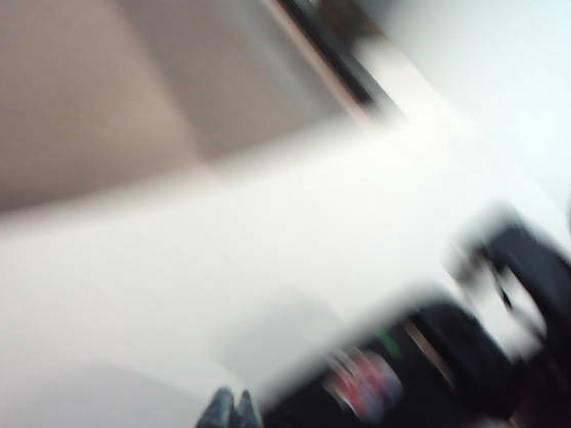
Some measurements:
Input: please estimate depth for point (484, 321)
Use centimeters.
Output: 42.1 centimeters
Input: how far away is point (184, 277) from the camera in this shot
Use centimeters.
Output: 35.7 centimeters
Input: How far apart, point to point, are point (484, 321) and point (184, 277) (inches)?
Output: 10.7 inches
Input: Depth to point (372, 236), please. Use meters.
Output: 0.440 meters
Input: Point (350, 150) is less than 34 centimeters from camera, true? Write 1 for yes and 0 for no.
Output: 0
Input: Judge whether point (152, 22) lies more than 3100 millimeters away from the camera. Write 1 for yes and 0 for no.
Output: 0
